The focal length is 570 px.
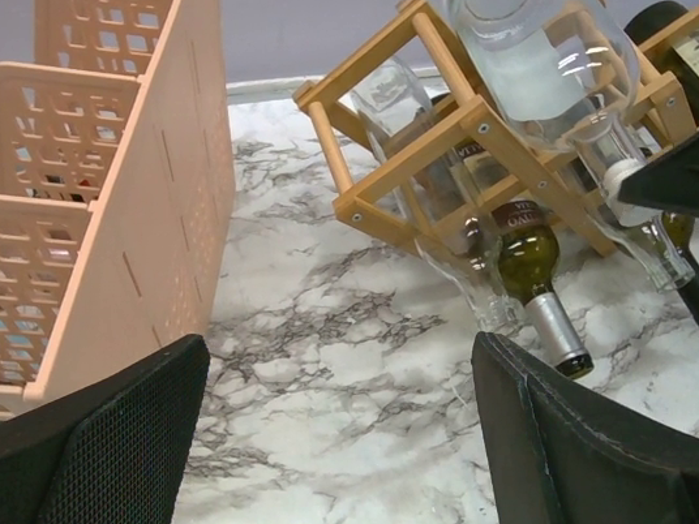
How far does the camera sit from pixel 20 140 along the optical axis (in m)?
0.319

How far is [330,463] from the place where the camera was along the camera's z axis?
1.493ft

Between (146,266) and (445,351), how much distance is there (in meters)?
0.304

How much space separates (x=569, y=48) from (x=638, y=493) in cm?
43.1

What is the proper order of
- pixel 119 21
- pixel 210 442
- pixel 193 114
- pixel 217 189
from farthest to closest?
pixel 217 189 → pixel 210 442 → pixel 193 114 → pixel 119 21

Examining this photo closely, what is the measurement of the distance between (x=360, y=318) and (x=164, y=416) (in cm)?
41.7

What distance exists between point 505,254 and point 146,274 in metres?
0.290

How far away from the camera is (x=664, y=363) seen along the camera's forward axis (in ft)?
1.763

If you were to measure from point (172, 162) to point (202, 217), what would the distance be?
109 millimetres

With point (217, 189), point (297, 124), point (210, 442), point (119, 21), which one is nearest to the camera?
point (119, 21)

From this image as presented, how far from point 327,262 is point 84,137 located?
0.284m

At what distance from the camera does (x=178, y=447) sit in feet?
0.413

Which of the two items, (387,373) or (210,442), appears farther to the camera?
(387,373)

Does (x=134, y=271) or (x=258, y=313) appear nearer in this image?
(x=134, y=271)

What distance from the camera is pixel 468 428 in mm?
482

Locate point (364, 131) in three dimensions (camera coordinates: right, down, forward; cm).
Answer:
(1.3, -11.5, 49.9)

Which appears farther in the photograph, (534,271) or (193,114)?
(534,271)

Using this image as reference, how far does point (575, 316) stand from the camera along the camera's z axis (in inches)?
21.93

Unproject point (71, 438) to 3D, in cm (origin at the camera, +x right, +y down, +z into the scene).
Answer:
(-4.0, 2.5, 8.1)

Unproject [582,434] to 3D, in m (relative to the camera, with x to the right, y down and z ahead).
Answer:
(0.034, 0.025, 0.081)

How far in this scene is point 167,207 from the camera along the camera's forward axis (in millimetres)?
337

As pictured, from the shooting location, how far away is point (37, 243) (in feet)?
0.849

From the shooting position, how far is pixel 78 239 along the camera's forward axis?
10.00 inches
